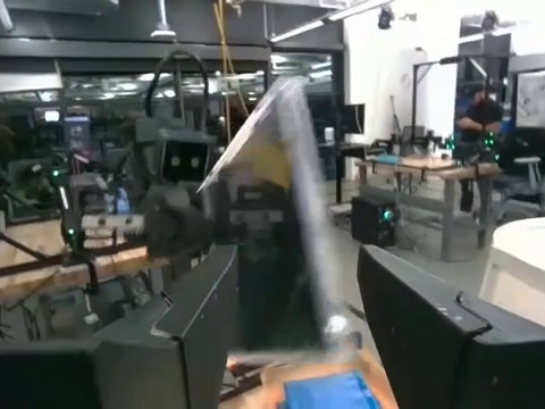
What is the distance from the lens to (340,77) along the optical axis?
17.523 feet

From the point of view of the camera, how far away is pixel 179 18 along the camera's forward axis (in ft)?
15.258

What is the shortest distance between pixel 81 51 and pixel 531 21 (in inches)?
204.58

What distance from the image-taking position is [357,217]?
3.871 metres

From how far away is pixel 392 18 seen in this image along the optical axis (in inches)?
191.70

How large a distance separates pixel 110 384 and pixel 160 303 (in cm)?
3.3

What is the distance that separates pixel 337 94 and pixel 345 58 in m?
0.523

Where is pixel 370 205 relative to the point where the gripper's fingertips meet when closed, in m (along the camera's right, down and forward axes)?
(0.959, -0.013, 3.553)

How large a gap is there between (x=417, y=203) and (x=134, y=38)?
12.437 feet

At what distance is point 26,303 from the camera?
147.6 centimetres

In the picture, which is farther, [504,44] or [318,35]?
[318,35]

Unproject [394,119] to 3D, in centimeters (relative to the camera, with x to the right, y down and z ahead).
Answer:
(163.7, -113.6, 495.7)

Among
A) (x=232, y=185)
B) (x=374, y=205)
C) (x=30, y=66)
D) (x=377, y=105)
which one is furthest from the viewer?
(x=377, y=105)

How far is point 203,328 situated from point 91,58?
5.207 m

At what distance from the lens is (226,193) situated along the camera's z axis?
219mm

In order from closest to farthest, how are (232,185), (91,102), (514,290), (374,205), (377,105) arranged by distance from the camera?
(232,185) → (514,290) → (374,205) → (91,102) → (377,105)

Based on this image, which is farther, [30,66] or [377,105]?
[377,105]

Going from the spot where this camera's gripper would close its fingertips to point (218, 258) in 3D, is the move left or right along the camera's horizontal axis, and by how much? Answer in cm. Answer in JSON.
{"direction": "left", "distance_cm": 2.4}

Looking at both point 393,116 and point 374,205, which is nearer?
point 374,205

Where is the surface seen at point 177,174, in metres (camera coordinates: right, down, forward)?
(-0.089, -0.028, 0.349)

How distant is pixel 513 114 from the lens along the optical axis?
4.272m

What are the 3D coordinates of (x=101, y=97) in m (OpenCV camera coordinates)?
(-2.128, -1.337, 4.567)

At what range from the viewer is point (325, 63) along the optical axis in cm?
535.4

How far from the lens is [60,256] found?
1.620m

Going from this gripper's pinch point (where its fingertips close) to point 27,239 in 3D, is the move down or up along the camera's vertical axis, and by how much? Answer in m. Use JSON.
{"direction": "down", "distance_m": 0.161}

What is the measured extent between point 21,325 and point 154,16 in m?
4.127

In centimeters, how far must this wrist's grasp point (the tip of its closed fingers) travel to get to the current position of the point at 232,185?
11.2
